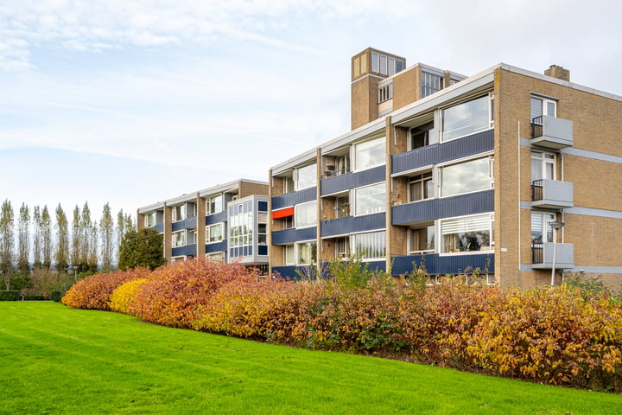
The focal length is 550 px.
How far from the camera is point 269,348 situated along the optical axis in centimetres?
1536

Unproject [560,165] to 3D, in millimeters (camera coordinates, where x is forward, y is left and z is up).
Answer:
(27266, -12358, 2077)

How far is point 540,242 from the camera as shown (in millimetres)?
26062

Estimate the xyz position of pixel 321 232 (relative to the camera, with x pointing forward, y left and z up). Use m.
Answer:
(39.47, -0.78, -1.77)

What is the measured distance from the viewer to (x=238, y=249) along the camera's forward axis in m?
52.3

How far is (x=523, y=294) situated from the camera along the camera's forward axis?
12.4 meters

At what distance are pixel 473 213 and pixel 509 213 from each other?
1.76 m

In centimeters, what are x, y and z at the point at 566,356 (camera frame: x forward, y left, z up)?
(1123, -522, -304)

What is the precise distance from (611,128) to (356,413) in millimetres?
26806

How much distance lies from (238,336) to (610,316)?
12376 mm

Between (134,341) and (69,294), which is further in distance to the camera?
(69,294)

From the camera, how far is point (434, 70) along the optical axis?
152 feet

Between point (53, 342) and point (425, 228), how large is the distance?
2096 centimetres

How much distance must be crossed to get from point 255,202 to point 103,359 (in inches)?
1482

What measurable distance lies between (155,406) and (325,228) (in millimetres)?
30779

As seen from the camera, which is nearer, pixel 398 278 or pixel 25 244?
pixel 398 278

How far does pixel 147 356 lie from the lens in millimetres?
13055

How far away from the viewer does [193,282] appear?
946 inches

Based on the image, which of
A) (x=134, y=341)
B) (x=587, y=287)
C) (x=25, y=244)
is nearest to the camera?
(x=134, y=341)

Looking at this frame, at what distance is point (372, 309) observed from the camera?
1530 centimetres

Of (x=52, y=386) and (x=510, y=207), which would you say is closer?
(x=52, y=386)

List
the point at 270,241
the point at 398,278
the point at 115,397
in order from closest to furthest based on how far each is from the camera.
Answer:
the point at 115,397
the point at 398,278
the point at 270,241

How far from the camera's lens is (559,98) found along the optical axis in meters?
27.3
